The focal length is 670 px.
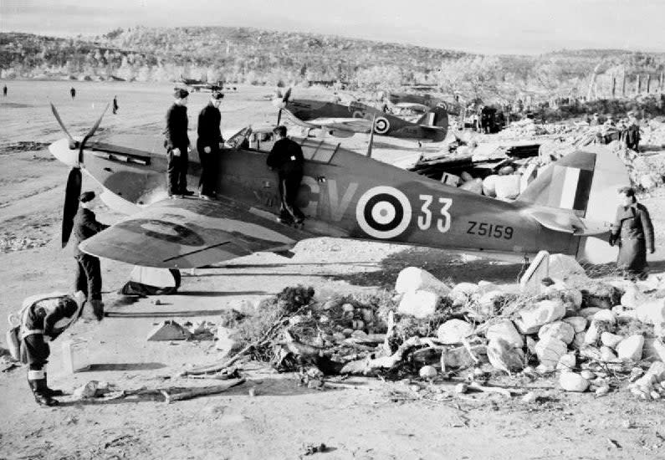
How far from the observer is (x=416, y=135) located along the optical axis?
24.8 meters

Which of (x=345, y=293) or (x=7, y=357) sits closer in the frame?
(x=7, y=357)

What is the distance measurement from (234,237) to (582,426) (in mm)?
4624

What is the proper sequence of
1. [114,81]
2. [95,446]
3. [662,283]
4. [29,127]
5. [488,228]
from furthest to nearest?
[114,81]
[29,127]
[488,228]
[662,283]
[95,446]

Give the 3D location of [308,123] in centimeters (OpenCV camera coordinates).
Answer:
(-88, -386, 2441)

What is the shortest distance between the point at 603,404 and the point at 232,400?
3083 millimetres

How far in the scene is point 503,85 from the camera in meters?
52.9

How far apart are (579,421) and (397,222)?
14.2 ft

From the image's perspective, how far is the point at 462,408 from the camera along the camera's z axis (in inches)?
217

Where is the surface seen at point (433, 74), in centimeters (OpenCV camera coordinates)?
(1017, -1560, 6775)

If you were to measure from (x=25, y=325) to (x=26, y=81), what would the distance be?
54.9 meters

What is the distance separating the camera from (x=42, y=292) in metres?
8.70

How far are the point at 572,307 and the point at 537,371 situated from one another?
1.00 m

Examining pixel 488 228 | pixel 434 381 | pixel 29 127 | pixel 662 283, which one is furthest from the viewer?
pixel 29 127

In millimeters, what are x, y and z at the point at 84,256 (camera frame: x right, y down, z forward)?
(-2878, 306, 7836)

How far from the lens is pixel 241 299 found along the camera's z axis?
28.1 ft

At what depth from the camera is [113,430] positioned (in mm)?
5207

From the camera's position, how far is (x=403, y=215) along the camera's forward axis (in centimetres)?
912

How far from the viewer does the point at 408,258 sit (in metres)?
10.7

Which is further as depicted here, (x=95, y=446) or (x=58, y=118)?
(x=58, y=118)

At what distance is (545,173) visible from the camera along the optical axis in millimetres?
9523

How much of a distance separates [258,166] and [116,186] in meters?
2.13

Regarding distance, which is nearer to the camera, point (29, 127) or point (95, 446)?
point (95, 446)
